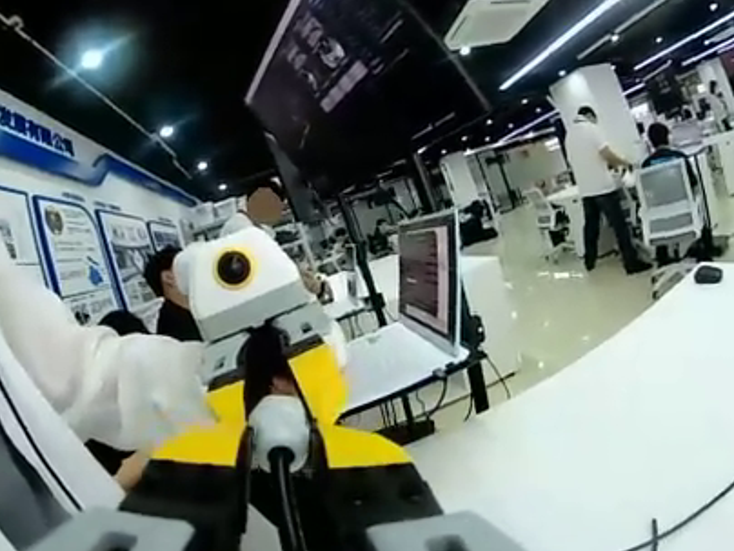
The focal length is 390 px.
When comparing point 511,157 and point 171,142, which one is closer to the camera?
point 171,142

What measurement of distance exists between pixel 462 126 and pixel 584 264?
4.028 metres

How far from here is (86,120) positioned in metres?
2.133

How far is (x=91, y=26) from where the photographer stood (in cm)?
150.6

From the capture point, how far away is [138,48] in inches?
76.39

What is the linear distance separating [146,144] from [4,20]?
2.120 meters

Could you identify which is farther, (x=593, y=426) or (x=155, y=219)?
(x=155, y=219)

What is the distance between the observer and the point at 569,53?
459.3 centimetres

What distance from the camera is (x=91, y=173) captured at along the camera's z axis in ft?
6.794

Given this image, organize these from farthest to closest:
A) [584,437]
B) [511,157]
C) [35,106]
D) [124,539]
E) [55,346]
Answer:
[511,157] → [35,106] → [584,437] → [55,346] → [124,539]

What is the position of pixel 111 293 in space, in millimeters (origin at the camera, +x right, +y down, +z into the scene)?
(-1553, 130, 1976)

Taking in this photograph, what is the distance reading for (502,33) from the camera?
9.753 ft

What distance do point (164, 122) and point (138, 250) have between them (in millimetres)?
1351

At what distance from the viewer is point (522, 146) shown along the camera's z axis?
5.404 metres

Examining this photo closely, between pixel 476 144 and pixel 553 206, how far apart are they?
1.952 m

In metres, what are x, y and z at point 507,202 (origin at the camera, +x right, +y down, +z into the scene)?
(2.199, -1.067, 5.545)

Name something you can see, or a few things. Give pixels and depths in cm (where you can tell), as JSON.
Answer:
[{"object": "cable", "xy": [300, 548]}, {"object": "thin lead", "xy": [687, 517]}, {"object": "gland", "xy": [278, 428], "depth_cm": 11.5}]

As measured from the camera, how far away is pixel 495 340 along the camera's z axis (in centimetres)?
214.9
